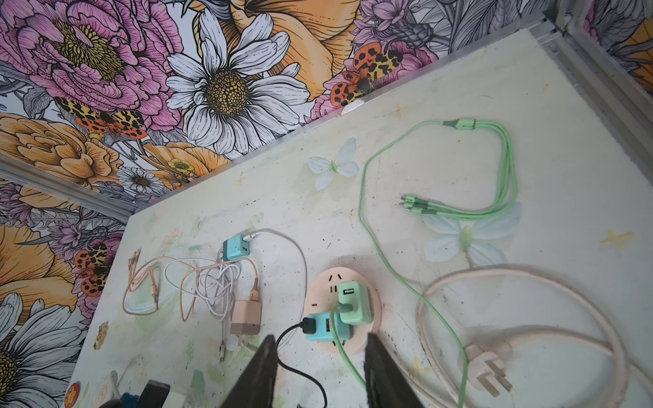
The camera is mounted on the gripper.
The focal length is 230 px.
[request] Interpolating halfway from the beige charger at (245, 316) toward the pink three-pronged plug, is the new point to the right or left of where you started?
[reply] right
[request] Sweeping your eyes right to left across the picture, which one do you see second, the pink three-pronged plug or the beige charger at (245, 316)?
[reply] the beige charger
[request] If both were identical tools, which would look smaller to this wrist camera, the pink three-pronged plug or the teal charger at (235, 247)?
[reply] the teal charger
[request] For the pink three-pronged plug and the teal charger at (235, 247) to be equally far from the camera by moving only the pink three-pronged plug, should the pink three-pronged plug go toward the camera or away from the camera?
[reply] away from the camera
